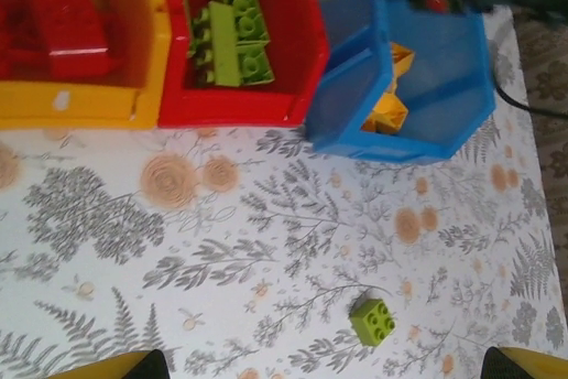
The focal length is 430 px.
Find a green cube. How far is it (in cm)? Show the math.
Position in the image: (372, 322)
Opposite edges: (362, 304), (383, 339)
Apparent span = √((383 - 362)² + (339 - 304)²) = 41 px
True span ≈ 3.6 cm
Depth = focal length × true span / apparent span = 430 × 3.6 / 41 = 37.8 cm
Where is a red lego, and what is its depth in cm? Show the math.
Position in the image: (64, 12)
Opposite edges: (40, 38), (99, 17)
Apparent span = √((99 - 40)² + (38 - 17)²) = 63 px
True span ≈ 3.5 cm
Depth = focal length × true span / apparent span = 430 × 3.5 / 63 = 23.9 cm
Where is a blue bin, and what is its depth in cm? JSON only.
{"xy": [446, 90], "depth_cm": 43.1}
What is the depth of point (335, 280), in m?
0.396
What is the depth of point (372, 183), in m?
0.444
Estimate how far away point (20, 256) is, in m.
0.252
